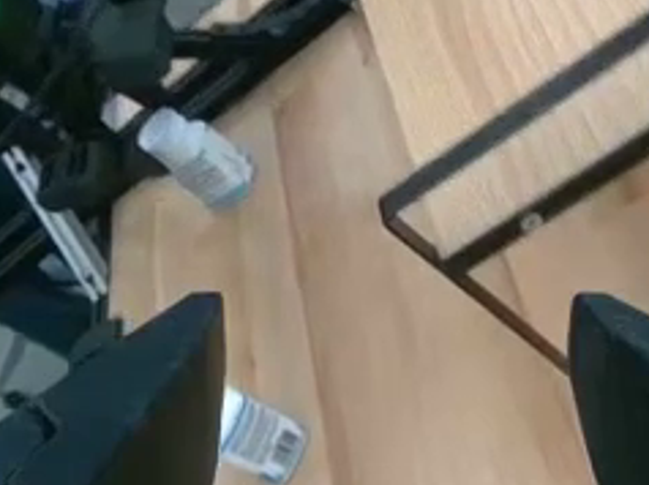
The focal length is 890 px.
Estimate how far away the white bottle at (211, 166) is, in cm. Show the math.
Actual size ~ 9.5 cm
Edges: (151, 120), (247, 195)
Size in pixels = sqrt((247 - 151)**2 + (195 - 120)**2) = 122 px
Distance from the camera = focal length * actual size / size in pixels = 890 * 9.5 / 122 = 69.3 cm
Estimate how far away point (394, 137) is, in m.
0.611
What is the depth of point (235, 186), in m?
0.688
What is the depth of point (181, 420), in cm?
8.3
